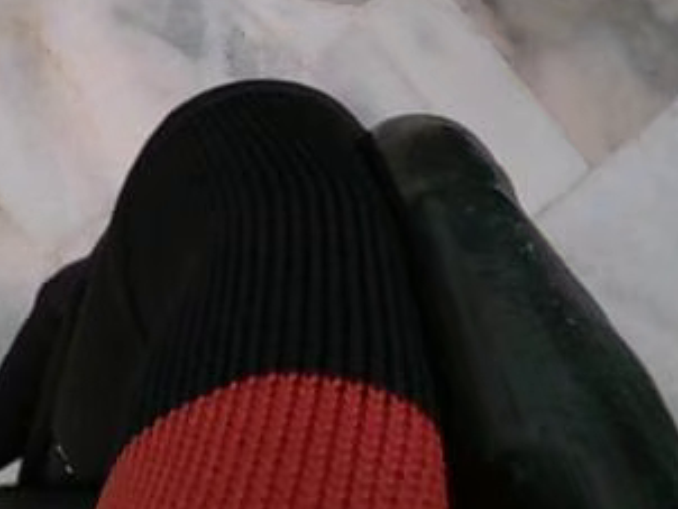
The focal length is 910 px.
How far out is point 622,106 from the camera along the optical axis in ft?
3.439

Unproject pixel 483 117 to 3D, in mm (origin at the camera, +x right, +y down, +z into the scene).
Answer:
(153, -148, 1003)

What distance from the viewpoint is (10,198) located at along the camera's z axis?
850 millimetres

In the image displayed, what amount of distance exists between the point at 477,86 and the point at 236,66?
26.4 cm

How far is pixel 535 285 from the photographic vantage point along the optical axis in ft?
0.226

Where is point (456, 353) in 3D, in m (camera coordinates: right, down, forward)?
(0.008, 0.007, 0.067)

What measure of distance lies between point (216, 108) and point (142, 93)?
2.852 ft

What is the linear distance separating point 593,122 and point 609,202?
0.321ft

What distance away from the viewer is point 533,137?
1.005 meters

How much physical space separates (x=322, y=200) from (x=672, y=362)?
92.3 centimetres

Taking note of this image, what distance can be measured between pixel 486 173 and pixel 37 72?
909 mm

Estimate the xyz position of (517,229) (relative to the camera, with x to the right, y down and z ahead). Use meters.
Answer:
(0.014, -0.002, 0.074)

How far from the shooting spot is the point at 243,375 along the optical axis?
0.217ft

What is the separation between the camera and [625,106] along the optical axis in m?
1.049

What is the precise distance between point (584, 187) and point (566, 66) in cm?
15.5

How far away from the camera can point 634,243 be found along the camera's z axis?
97.8 cm

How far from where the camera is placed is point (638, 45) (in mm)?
1091

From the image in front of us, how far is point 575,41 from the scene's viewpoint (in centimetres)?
107.4
